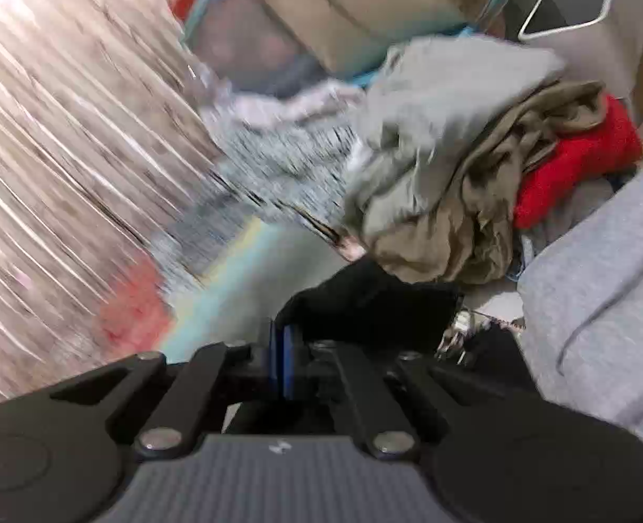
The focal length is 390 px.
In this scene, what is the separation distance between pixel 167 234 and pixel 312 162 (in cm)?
60.3

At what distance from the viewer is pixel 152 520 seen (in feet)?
0.127

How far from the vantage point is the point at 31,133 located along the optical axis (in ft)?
3.280

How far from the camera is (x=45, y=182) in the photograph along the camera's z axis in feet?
3.476

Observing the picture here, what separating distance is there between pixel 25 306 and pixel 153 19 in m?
1.133

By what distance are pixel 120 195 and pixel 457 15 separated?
118.0cm

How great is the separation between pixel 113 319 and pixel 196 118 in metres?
0.769

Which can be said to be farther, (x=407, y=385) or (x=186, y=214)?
(x=186, y=214)

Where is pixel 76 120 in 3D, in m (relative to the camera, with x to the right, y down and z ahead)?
(-0.818, -0.468, 1.078)

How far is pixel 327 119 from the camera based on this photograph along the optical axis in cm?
72.4

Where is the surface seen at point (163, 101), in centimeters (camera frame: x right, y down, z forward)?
(-54.9, -56.1, 122.1)

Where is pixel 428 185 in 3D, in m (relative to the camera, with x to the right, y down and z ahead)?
(0.087, -0.060, 0.306)

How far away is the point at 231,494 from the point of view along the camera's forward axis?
4.6cm

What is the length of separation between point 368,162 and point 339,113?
345 mm

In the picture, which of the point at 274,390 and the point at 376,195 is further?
the point at 376,195

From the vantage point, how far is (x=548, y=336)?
0.262 metres

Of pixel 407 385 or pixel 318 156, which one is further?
pixel 318 156

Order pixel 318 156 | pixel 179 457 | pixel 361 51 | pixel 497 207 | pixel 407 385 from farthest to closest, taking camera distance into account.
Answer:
pixel 318 156 > pixel 361 51 > pixel 497 207 > pixel 407 385 > pixel 179 457

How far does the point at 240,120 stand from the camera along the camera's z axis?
3.397 feet

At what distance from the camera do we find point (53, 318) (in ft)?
3.733

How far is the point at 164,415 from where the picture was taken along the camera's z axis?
6.2cm

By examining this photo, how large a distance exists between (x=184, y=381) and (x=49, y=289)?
138.7cm

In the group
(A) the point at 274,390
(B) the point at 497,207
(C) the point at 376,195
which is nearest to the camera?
(A) the point at 274,390
